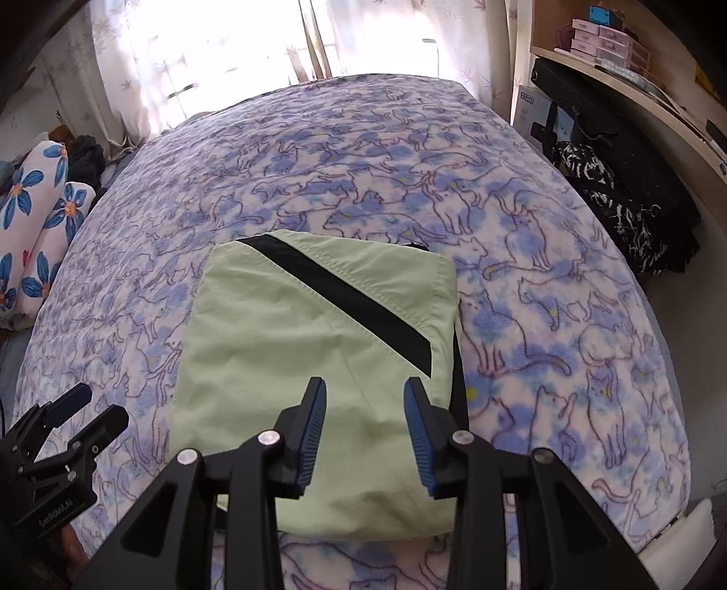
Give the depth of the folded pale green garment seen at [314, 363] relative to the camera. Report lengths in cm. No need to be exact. 25
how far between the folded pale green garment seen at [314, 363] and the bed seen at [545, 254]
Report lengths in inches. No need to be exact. 13
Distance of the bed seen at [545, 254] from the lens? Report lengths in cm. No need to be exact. 31
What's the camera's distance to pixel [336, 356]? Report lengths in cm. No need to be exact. 26
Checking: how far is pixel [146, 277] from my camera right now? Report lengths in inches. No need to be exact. 15
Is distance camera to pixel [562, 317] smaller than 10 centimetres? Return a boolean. False
